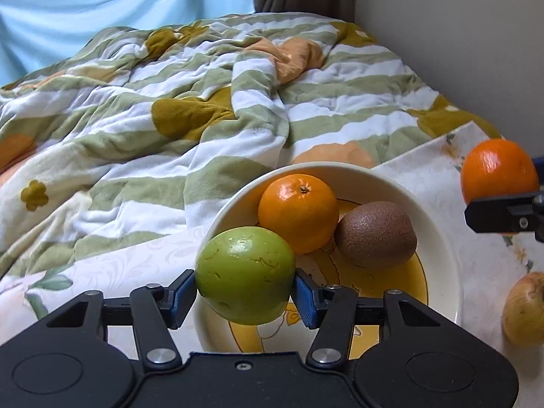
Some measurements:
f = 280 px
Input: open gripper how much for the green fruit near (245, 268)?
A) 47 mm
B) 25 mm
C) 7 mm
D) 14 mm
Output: A) 47 mm
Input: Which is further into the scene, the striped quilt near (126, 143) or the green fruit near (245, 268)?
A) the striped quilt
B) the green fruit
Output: A) the striped quilt
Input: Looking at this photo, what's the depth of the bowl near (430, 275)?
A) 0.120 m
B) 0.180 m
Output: B) 0.180 m
